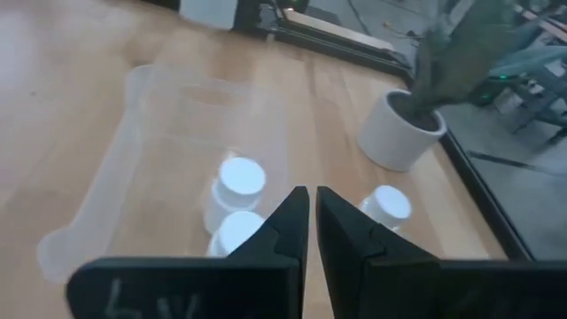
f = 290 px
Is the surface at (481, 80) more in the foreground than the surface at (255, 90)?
yes
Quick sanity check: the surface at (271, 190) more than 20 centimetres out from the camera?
yes
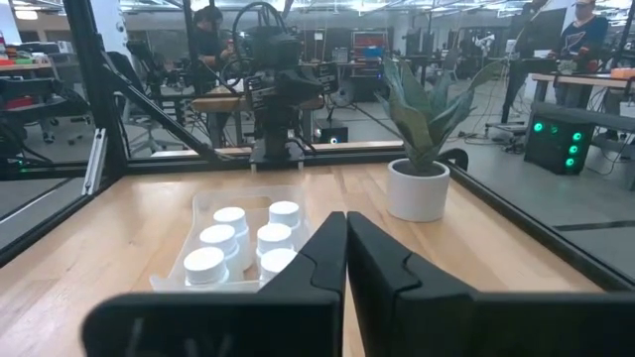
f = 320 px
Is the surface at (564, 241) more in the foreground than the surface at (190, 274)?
no
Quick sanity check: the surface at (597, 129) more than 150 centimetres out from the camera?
yes
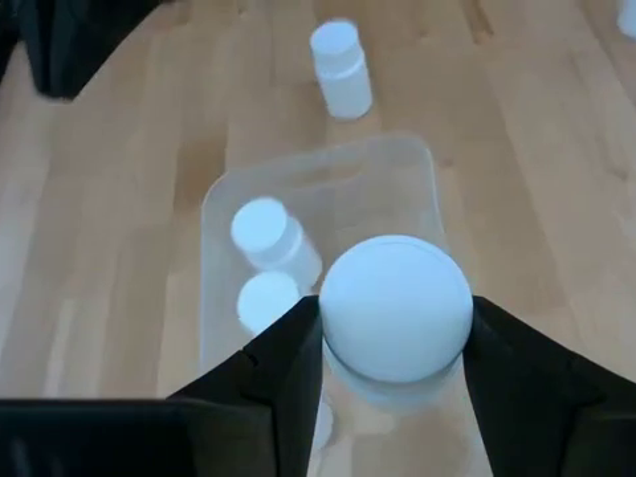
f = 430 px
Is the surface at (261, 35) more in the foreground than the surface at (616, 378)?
no
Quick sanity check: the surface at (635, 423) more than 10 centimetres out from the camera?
no
